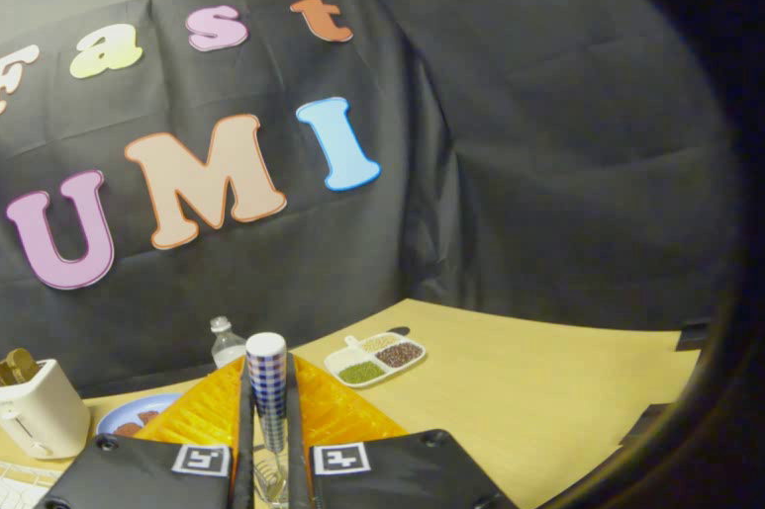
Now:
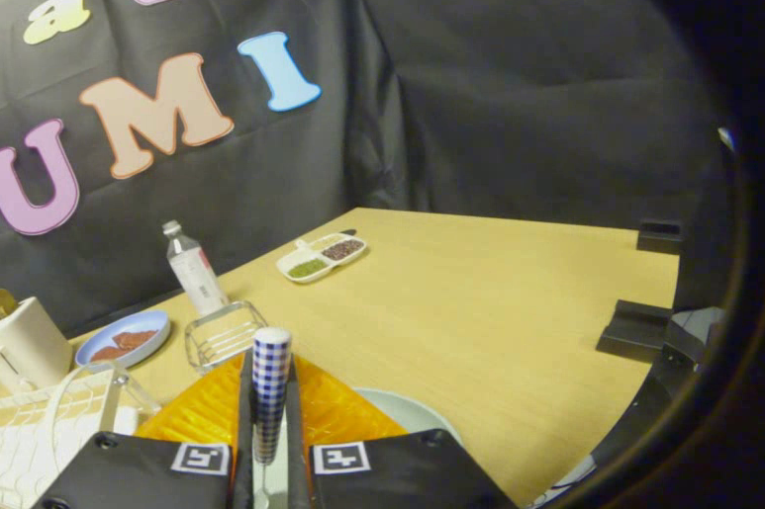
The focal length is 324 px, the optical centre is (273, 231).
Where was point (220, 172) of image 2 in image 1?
[268, 251]
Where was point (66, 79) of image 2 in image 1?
[112, 126]
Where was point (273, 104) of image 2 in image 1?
[330, 182]
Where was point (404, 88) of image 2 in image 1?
[462, 167]
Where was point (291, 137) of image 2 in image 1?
[346, 220]
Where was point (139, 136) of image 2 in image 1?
[185, 204]
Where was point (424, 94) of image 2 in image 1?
[481, 174]
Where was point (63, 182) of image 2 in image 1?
[98, 240]
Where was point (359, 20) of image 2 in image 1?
[419, 89]
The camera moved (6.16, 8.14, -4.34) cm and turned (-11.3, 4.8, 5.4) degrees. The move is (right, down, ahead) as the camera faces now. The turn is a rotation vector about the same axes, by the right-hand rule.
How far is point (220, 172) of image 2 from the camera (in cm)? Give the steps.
Match in image 1: (268, 251)
Lens distortion: too large to triangulate
Depth ≈ 85.8 cm
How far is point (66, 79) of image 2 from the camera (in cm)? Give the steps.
Match in image 1: (112, 126)
Lens distortion: too large to triangulate
Depth ≈ 67.3 cm
